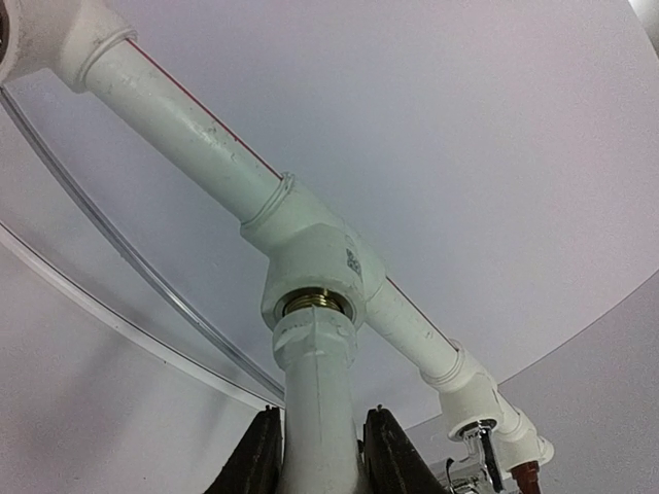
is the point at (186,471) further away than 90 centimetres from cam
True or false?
False.
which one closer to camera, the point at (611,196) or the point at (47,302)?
The point at (47,302).
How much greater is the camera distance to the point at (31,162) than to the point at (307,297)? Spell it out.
Thirty-five centimetres.
